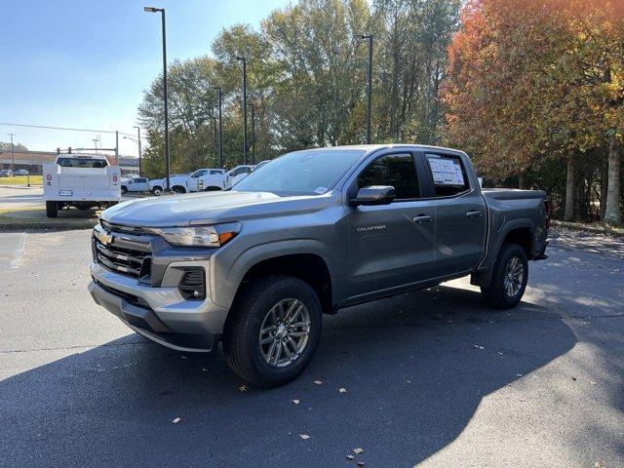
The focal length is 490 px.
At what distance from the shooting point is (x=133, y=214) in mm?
3764

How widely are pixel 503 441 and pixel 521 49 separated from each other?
13045 mm

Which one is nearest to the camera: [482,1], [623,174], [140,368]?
[140,368]

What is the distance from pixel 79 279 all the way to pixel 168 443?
16.9ft

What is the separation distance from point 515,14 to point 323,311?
12.9 m

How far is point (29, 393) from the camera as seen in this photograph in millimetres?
3646

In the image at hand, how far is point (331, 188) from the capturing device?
424cm

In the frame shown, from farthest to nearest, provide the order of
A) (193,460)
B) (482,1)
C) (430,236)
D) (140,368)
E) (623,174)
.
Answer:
(623,174), (482,1), (430,236), (140,368), (193,460)

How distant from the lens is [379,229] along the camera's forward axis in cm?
443

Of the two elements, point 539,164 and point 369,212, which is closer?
point 369,212

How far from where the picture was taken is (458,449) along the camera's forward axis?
9.87 feet

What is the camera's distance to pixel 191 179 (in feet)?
110

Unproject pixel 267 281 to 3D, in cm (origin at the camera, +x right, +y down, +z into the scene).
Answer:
(-34, 36, 374)

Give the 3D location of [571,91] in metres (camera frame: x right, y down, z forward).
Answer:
(7.29, -4.01, 13.75)

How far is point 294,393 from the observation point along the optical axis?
3.76m

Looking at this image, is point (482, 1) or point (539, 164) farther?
point (539, 164)

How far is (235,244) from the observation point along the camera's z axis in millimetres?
3445

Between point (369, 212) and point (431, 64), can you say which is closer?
point (369, 212)

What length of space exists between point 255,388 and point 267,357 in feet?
0.91

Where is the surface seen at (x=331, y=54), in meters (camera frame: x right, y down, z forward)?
(1.55, -14.71, 40.06)

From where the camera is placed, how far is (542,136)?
48.1ft

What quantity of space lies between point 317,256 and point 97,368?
2090mm

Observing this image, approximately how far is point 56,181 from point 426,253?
12.6 metres
